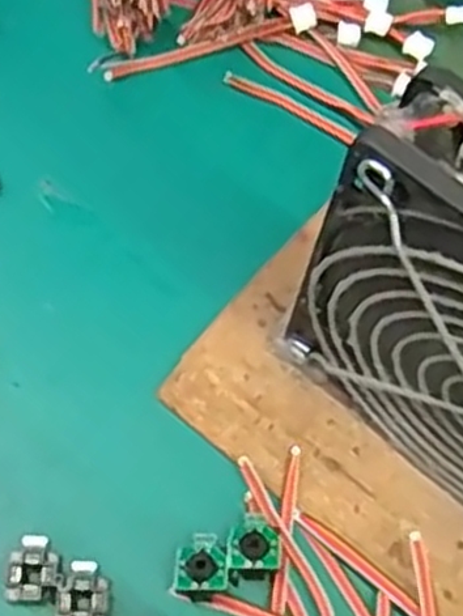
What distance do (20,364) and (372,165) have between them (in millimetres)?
144

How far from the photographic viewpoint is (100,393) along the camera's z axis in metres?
0.29

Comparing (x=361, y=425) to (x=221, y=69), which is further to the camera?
(x=221, y=69)

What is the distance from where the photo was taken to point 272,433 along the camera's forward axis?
0.29 metres

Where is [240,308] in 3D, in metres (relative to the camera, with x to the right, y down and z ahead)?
(0.003, 0.000, 0.308)

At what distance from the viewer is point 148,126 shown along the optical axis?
1.107 ft

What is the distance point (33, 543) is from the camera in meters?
0.27

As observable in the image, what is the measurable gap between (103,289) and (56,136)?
0.06 m

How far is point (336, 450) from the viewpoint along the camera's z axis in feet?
0.96

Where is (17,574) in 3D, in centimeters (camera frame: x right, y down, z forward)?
(-5.9, 7.3, 26.6)

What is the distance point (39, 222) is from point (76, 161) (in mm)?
27

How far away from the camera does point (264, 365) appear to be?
0.986ft

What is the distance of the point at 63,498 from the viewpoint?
0.28 meters

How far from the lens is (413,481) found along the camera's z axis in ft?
0.95

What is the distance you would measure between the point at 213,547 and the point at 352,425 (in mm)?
57

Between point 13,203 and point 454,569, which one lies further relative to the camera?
point 13,203

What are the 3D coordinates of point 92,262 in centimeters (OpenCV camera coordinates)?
(-4.5, -1.5, 31.5)

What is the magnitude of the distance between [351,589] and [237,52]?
0.19m

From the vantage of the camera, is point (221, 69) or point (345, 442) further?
point (221, 69)

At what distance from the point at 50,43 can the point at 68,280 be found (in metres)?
0.10

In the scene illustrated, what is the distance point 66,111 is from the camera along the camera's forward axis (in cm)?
34.1
